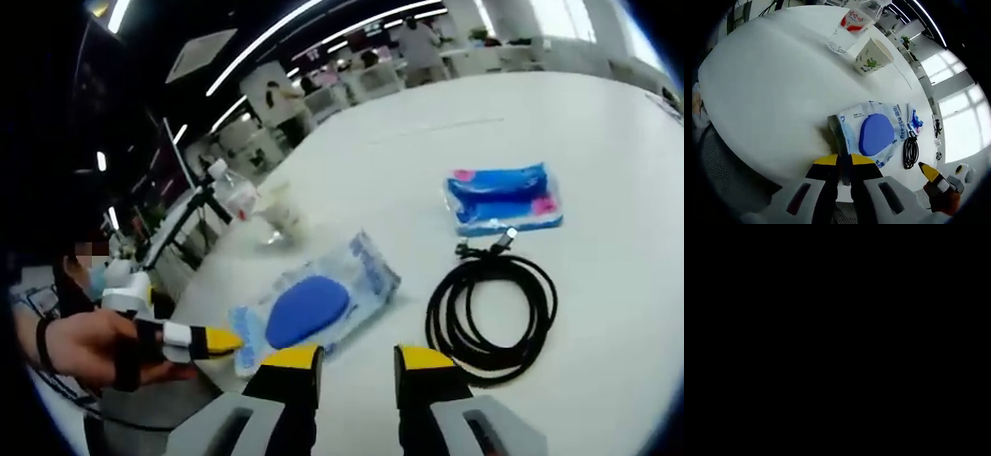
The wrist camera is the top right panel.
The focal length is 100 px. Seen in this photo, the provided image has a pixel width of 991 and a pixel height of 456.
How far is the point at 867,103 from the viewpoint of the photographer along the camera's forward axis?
0.191 metres

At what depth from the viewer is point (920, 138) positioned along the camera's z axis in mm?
382

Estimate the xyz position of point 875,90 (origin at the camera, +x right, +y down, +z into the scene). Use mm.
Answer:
(80, -53, 240)

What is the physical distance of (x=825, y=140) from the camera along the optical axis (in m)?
0.134

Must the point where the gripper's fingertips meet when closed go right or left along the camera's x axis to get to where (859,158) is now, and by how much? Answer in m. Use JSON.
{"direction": "right", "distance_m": 0.018}

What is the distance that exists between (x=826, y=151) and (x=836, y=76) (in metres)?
0.135

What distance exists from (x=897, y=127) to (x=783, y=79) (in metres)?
0.262

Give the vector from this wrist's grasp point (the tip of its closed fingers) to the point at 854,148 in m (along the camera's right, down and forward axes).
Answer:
(0.017, 0.007, 0.018)

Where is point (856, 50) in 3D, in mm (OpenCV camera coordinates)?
(36, -181, 256)

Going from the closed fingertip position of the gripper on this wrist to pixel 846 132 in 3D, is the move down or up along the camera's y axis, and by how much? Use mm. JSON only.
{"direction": "up", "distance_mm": 21}

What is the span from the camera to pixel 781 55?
12.8 centimetres

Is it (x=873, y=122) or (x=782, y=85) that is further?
(x=873, y=122)

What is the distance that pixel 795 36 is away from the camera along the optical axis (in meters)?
0.153

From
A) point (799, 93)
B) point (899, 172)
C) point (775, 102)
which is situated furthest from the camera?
point (899, 172)

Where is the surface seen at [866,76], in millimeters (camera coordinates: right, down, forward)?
(56, -89, 237)

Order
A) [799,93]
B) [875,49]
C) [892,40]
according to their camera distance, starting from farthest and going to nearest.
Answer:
[892,40]
[875,49]
[799,93]

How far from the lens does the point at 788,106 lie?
11.9cm

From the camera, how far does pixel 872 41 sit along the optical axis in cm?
14.8

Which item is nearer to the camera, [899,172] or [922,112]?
[899,172]

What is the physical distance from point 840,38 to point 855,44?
137 mm

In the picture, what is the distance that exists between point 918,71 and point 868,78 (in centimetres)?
363.2

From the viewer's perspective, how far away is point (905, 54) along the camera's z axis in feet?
8.154

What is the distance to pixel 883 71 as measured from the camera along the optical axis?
0.309 meters

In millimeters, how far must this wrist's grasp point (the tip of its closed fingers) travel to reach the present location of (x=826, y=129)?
37

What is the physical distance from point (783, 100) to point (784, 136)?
5.0cm

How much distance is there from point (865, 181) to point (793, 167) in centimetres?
9.3

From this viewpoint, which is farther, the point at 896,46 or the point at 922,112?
the point at 896,46
